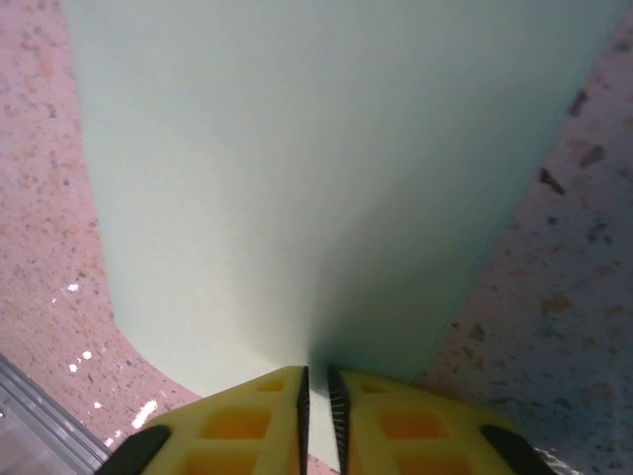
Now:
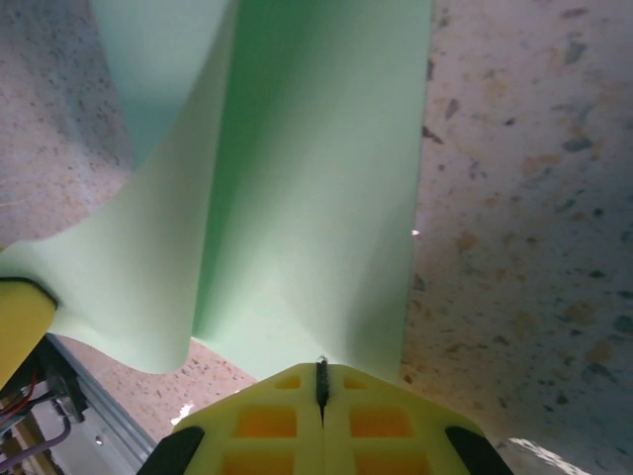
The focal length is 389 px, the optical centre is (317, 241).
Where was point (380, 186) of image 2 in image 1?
[458, 224]
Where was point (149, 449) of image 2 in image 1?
[70, 427]
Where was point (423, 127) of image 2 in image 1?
[543, 169]
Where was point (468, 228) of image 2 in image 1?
[563, 290]
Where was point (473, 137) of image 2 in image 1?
[609, 195]
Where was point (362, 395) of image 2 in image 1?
on the gripper
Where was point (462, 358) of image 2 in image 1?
[508, 411]
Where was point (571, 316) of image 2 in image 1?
out of view
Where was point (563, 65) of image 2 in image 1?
out of view
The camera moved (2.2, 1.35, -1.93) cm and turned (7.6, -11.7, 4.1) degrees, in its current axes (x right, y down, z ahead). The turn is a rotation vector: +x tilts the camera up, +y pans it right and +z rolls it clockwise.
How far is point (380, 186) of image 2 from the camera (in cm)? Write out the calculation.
In image 1: (458, 224)
Lens distortion: small
Without the rotation = (458, 224) rotated by (-7.6, 11.7, -4.1) degrees = (557, 263)
Disparity in x = 557 - 380 = 177 px
Pixels from centre = 557 - 317 = 240 px
Depth = (focal length * move right - pixels from centre * move ahead) / disparity = (389 * 2.2 - 240 * (-1.93)) / 177 = (855.8 - (-463.2)) / 177 = 1319 / 177 = 7.5 cm
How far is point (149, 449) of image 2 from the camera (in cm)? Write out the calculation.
In image 1: (70, 427)
Lens distortion: small
Without the rotation = (70, 427) rotated by (-7.6, 11.7, -4.1) degrees = (171, 487)
Disparity in y = 487 - 449 = 38 px
Pixels from centre = 487 - 241 = 246 px
Depth = (focal length * move down - pixels from centre * move ahead) / disparity = (389 * 1.35 - 246 * (-1.93)) / 38 = (525.15 - (-474.78)) / 38 = 999.93 / 38 = 26.3 cm
